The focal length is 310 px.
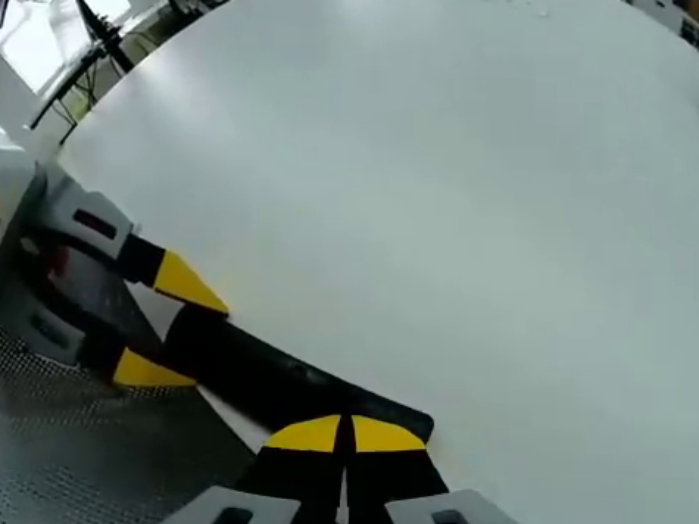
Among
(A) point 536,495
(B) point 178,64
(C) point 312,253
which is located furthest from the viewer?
(B) point 178,64

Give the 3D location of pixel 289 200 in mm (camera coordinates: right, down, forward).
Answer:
(-39, -40, 199)

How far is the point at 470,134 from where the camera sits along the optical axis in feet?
0.64

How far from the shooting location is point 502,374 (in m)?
0.13

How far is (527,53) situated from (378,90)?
176 mm

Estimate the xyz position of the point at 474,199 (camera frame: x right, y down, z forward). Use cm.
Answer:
(7.4, -3.7, 17.2)

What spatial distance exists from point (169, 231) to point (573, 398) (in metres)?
0.29

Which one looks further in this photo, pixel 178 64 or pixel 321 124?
pixel 178 64

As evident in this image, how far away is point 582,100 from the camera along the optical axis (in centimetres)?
19.0

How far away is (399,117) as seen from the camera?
21.3 centimetres

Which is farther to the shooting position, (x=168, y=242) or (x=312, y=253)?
(x=168, y=242)

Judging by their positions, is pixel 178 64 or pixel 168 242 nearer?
pixel 168 242

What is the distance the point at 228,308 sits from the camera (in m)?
0.17

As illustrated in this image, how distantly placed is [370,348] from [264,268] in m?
0.08

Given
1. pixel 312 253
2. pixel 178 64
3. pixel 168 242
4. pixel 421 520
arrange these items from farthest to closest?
1. pixel 178 64
2. pixel 168 242
3. pixel 312 253
4. pixel 421 520

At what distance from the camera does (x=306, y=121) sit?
23.1 cm

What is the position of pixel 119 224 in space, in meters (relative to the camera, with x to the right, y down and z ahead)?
(-0.115, -0.019, 0.124)

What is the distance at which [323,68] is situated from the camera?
265 millimetres

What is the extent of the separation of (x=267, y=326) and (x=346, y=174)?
0.354ft

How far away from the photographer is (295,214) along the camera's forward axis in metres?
0.19

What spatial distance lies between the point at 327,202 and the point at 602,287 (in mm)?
176

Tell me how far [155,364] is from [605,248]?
266mm

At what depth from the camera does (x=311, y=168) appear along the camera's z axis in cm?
20.7
